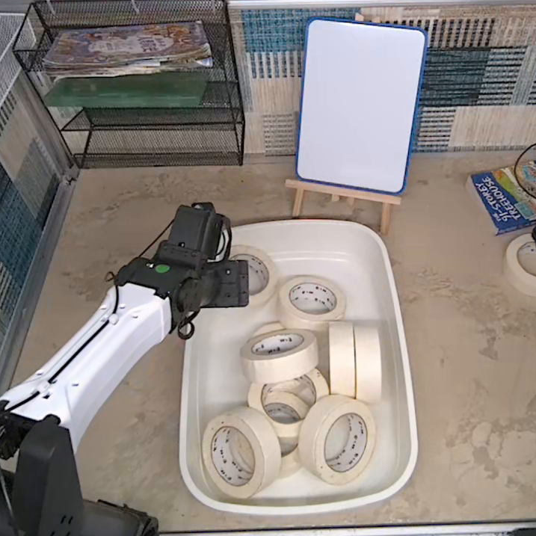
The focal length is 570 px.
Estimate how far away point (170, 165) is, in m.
1.26
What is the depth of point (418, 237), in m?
1.11
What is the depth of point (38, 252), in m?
1.15
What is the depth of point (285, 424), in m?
0.80
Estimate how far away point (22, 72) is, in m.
0.90
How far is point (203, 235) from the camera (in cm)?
69.1
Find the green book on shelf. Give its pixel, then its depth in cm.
(84, 88), 101.2 cm
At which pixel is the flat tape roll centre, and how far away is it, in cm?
(280, 354), 81.5 cm
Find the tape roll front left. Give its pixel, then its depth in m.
(238, 460), 0.832 m
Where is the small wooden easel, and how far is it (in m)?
(386, 200), 1.054 m
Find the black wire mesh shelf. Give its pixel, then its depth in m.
(156, 82), 1.060 m
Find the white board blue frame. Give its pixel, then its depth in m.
(359, 94), 1.013 m
